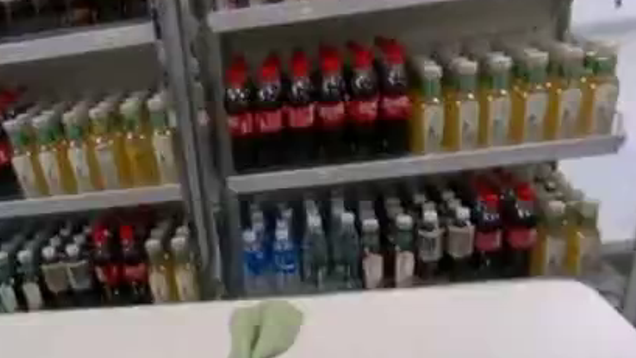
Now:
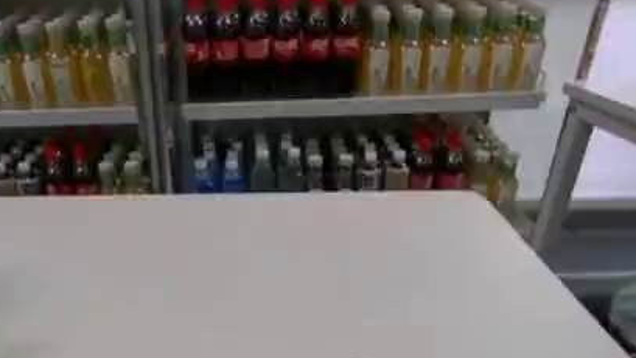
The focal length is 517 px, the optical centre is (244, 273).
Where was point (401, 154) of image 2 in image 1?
[465, 212]
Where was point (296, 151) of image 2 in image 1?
[349, 216]
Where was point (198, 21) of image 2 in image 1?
[239, 93]
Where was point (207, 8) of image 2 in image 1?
[248, 79]
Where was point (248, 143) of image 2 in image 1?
[297, 212]
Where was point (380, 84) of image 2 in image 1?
[436, 142]
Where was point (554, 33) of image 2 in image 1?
[628, 70]
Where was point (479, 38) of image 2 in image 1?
[542, 84]
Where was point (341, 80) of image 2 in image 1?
[393, 141]
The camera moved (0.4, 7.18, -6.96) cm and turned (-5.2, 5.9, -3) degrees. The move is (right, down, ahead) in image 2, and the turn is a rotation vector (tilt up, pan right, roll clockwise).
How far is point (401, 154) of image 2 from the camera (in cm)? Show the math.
Match in image 1: (465, 212)
Lens distortion: small
Corrected for the turn = (465, 212) rotated by (5.2, -5.9, 3) degrees = (411, 177)
Parallax in y = 177 − 154 = 23 px
Pixels from centre = 177 − 273 = -96 px
Depth = (focal length × move down − pixels from centre × move ahead) ÷ parallax = (517 × 7.18 − (-96) × (-6.96)) ÷ 23 = (3712.06 − 668.16) ÷ 23 = 3043.9 ÷ 23 = 132.3 cm
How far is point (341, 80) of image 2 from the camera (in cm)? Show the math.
Match in image 1: (393, 141)
Lens distortion: small
Corrected for the turn = (393, 141) rotated by (5.2, -5.9, 3) degrees = (348, 100)
Parallax in y = 100 − 80 = 20 px
Pixels from centre = 100 − 273 = -173 px
Depth = (focal length × move down − pixels from centre × move ahead) ÷ parallax = (517 × 7.18 − (-173) × (-6.96)) ÷ 20 = (3712.06 − 1204.08) ÷ 20 = 2507.98 ÷ 20 = 125.4 cm
